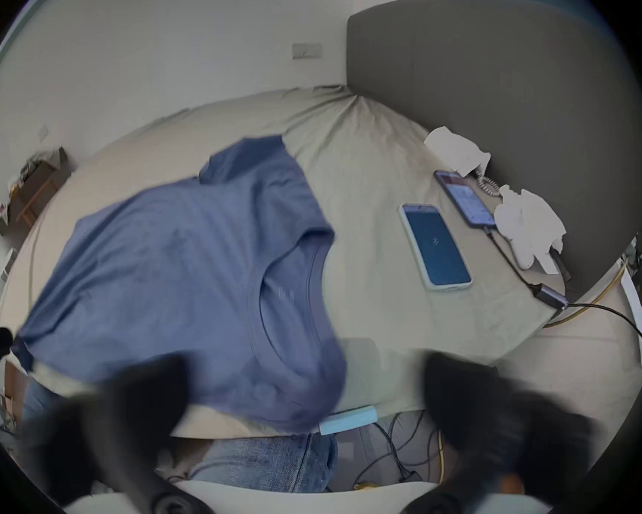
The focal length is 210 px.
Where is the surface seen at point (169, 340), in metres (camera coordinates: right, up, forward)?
(-0.169, -0.096, 0.187)

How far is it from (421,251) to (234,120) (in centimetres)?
78.2

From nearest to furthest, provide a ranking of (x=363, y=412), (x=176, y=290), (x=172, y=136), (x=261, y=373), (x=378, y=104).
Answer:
1. (x=363, y=412)
2. (x=261, y=373)
3. (x=176, y=290)
4. (x=172, y=136)
5. (x=378, y=104)

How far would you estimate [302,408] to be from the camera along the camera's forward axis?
6.08 inches

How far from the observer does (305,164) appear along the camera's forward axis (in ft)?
1.322

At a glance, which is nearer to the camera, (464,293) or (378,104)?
(464,293)

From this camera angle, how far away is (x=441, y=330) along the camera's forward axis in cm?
20.4

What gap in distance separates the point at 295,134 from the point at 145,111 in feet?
4.206

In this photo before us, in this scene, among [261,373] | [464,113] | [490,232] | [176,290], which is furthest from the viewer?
[464,113]

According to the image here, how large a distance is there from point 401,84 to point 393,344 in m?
0.849

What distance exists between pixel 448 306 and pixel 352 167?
309 mm

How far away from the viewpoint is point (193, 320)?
0.206 m

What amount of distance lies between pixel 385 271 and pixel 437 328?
9.2cm

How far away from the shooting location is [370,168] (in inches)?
15.54

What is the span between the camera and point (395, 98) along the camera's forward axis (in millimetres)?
647

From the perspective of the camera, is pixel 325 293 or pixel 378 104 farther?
pixel 378 104

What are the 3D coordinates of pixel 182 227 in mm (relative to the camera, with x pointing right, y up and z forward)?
(-225, 47, 296)

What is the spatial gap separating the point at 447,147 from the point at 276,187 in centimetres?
44.6

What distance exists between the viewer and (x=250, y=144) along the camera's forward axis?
0.391m

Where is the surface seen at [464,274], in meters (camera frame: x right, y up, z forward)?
(0.193, -0.024, 0.243)

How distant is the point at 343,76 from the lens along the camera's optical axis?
40.50 inches

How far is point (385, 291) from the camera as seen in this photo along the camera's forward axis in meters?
0.236
